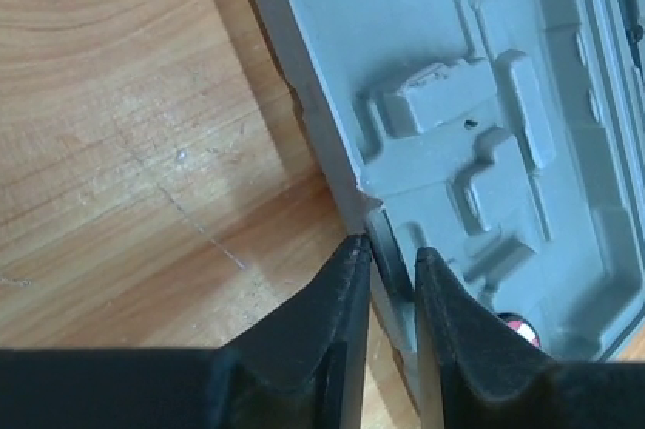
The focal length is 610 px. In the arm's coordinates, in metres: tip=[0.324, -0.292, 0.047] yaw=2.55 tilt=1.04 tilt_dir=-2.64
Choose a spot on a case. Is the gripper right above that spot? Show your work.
Case: pixel (488, 127)
Going straight down, the gripper lands at: (316, 239)
Gap right in the image ≈ 0.059 m
Gap up in the image ≈ 0.037 m
Image right, in the arm's axes = (cos(yaw), sin(yaw)) = (cos(2.55), sin(2.55)) = (-0.830, 0.558)
Image up, in the arm's axes = (-sin(yaw), cos(yaw)) = (-0.558, -0.830)
Move = gap right × image right + gap up × image up = 0.059 × (-0.830, 0.558) + 0.037 × (-0.558, -0.830) = (-0.070, 0.002) m
New position = tip + move = (0.324, -0.292) + (-0.070, 0.002) = (0.254, -0.290) m
Distance to move = √((-0.070)² + 0.002²) = 0.070 m
Lined up (within 0.02 m)? 0.070 ≥ 0.02, so no
